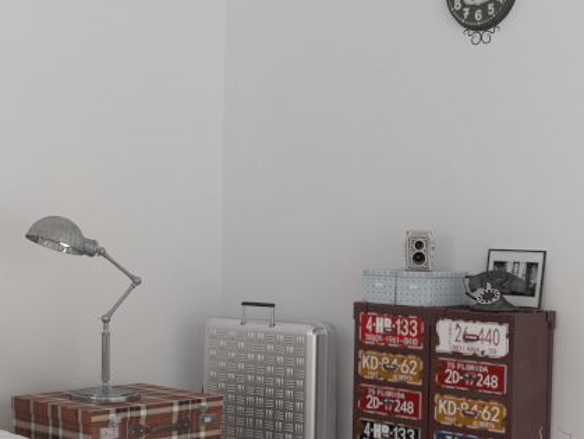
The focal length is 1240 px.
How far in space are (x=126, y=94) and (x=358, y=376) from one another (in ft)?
5.31

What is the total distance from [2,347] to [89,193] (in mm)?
766

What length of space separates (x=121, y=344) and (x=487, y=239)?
5.52ft

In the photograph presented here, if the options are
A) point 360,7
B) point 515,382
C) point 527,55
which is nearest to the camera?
point 515,382

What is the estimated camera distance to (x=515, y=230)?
15.4 ft

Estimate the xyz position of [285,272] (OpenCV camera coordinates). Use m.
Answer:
(-0.03, 0.24, 5.53)

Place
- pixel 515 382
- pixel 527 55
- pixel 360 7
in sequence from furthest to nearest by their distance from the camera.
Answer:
pixel 360 7 > pixel 527 55 > pixel 515 382

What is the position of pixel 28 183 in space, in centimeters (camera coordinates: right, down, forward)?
(-107, -15, 503)

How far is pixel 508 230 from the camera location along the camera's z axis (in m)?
4.71

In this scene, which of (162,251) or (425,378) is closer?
(425,378)

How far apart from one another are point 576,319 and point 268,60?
1.93m

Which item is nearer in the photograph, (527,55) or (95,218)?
(527,55)

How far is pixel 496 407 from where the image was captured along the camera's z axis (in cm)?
439

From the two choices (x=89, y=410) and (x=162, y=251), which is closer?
(x=89, y=410)

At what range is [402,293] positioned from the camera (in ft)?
15.5

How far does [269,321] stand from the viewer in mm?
5231

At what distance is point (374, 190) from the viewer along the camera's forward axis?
17.0 ft

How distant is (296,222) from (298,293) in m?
0.31

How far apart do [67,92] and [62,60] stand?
0.13 metres

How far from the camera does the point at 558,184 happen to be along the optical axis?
180 inches

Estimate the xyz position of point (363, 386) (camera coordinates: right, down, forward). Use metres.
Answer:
(0.28, 0.66, 4.83)

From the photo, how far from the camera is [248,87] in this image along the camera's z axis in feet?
18.7

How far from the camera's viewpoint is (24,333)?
502 centimetres
